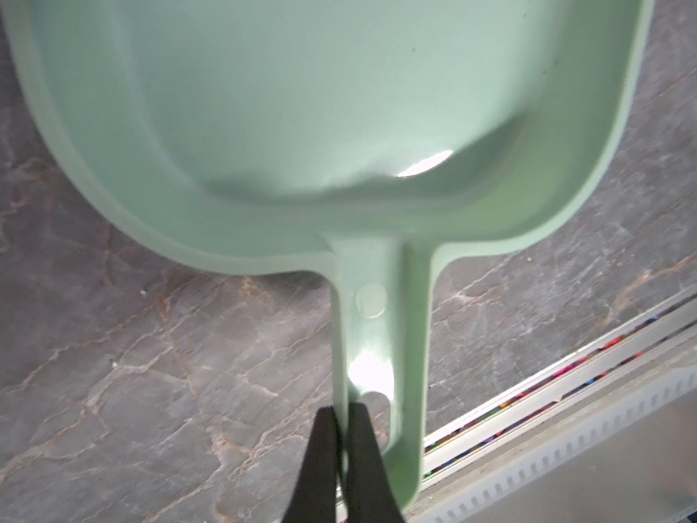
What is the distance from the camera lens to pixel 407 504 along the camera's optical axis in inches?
3.64

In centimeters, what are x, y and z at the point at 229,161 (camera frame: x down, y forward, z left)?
(-2.9, 8.8, 3.7)

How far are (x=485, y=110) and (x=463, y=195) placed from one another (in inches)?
1.06

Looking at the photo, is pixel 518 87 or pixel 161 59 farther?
pixel 518 87

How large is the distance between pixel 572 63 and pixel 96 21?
0.131 metres

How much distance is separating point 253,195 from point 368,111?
1.75 inches

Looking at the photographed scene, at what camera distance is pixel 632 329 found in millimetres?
208

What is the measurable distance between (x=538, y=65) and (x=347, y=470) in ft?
0.424

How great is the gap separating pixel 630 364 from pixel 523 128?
0.221 m

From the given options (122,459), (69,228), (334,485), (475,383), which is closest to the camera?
(334,485)

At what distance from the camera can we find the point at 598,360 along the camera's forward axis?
0.692ft

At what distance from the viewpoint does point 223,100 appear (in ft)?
0.270

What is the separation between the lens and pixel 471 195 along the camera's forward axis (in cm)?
10.7

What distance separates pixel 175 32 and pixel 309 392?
13.9 cm

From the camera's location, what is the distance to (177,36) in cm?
7.4

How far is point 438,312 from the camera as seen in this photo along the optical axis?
0.475 ft

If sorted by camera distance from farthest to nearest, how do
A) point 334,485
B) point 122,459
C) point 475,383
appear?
point 475,383, point 122,459, point 334,485

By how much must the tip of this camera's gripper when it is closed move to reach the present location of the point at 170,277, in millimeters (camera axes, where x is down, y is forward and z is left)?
(-44, 7, 58)

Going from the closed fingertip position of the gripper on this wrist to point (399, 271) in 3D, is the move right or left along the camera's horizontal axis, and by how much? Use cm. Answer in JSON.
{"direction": "right", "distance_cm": 2.0}

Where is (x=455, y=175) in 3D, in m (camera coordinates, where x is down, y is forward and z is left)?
(-0.029, 0.107, -0.038)

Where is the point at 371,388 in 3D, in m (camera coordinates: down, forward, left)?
(0.038, 0.095, -0.007)

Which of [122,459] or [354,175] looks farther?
[122,459]

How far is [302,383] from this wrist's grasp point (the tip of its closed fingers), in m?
0.050

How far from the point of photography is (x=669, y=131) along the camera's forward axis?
0.133 meters

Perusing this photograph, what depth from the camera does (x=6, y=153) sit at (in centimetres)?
7.5

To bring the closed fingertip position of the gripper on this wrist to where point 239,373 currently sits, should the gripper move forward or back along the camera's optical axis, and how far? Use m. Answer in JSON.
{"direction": "forward", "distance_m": 0.035}

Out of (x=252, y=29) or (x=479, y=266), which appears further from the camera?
(x=479, y=266)
